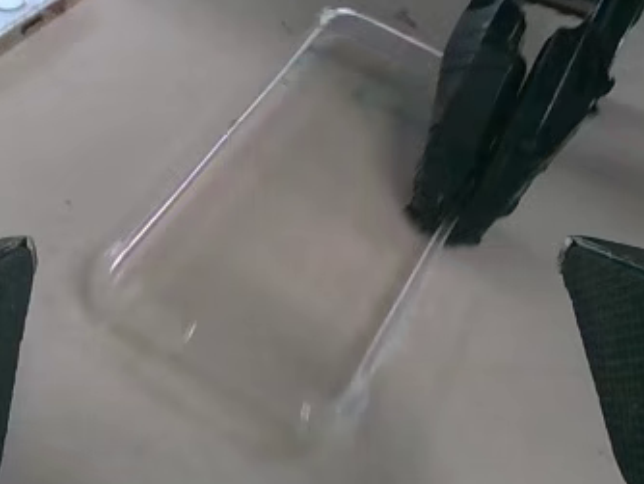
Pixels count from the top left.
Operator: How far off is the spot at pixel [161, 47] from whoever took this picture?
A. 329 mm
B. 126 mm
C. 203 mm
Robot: C. 203 mm
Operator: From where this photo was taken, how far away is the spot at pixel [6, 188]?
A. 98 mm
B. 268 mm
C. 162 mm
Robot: C. 162 mm
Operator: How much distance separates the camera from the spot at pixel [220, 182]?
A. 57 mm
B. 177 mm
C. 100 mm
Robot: B. 177 mm
